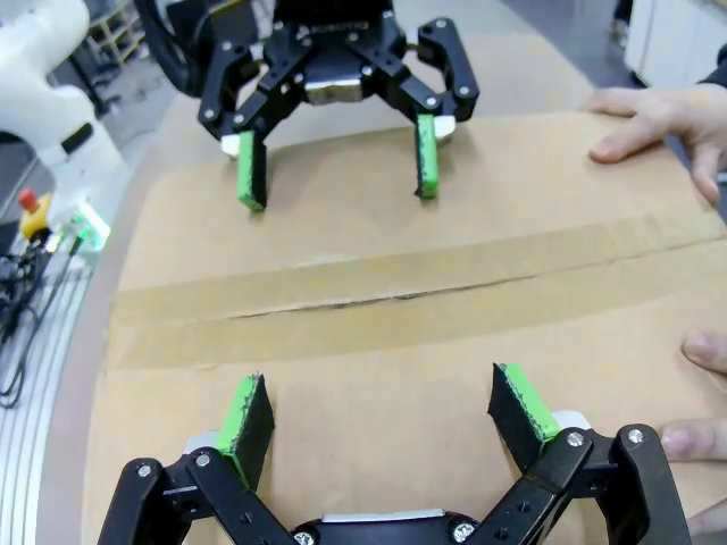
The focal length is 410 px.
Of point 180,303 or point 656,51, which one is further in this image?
point 656,51

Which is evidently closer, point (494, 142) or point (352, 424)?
point (352, 424)

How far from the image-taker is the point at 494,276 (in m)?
0.18

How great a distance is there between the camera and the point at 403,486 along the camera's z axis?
5.27 inches

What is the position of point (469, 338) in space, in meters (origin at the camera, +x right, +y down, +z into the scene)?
(0.043, 0.023, 0.164)

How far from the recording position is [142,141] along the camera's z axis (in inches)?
81.01

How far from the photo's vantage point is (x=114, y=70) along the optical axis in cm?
294.3

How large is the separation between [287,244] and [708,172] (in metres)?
0.26

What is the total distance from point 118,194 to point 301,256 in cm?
51.6

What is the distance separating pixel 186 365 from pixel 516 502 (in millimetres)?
149

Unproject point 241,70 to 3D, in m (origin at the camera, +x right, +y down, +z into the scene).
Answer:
(-0.071, -0.122, 0.212)

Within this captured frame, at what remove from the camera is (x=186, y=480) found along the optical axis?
9.3 cm

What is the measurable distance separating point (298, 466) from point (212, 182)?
0.600ft

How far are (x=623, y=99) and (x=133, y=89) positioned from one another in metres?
3.34

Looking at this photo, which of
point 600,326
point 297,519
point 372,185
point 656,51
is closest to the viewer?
point 297,519

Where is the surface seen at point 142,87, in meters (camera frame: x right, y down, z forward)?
(-1.649, -1.444, 2.552)

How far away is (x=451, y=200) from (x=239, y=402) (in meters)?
0.15

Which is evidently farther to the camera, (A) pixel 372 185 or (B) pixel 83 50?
(B) pixel 83 50

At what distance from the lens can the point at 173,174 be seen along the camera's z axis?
0.854 feet

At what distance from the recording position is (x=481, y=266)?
7.27 inches

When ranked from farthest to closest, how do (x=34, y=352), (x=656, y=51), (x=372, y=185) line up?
1. (x=656, y=51)
2. (x=34, y=352)
3. (x=372, y=185)

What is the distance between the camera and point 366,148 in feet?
0.81

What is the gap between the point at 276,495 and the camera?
13.6 centimetres
